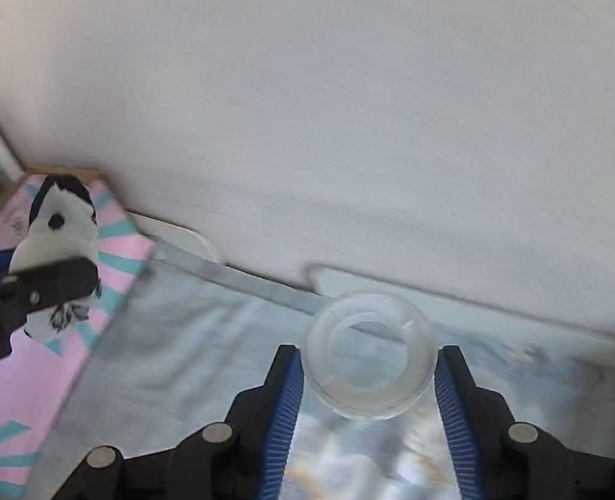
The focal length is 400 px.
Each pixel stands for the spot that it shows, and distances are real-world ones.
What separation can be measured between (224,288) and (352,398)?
26.7 cm

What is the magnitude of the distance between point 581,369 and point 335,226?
232 millimetres

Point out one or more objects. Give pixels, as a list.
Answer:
- pink patterned box [35, 396]

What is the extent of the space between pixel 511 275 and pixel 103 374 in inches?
14.36

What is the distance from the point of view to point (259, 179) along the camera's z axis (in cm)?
27.8

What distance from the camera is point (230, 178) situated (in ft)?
0.945

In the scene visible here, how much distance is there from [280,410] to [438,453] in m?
0.219

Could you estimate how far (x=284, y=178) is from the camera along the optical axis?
0.268 m

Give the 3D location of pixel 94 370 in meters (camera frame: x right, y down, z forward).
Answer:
(-0.212, 0.115, 0.336)

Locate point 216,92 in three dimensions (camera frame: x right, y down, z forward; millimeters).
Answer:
(-58, -96, 227)

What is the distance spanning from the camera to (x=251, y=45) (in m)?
0.193

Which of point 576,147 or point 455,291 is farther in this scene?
point 455,291

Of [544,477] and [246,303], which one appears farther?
[246,303]

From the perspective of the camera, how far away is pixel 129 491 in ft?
0.212

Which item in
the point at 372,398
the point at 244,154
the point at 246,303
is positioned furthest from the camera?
the point at 246,303

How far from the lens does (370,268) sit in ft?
0.994

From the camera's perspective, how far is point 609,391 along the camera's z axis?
0.237 meters

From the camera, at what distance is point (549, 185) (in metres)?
0.176
